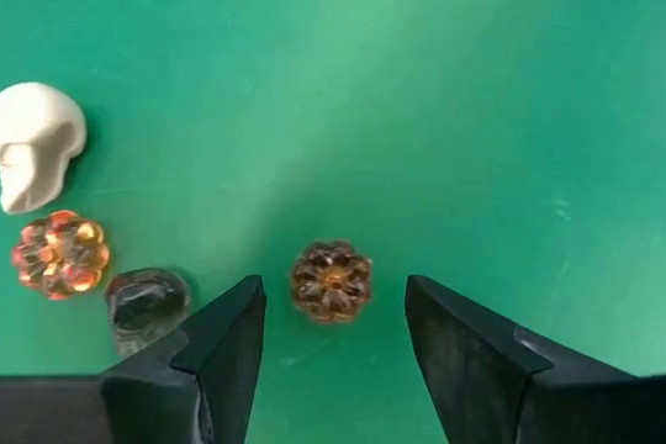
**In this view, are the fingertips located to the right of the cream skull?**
yes

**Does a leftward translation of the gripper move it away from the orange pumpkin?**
no

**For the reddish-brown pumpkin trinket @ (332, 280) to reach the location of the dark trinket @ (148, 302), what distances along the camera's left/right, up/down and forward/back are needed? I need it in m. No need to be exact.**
left: 0.05, down: 0.01 and back: 0.00

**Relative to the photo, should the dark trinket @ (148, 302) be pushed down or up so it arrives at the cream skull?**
up

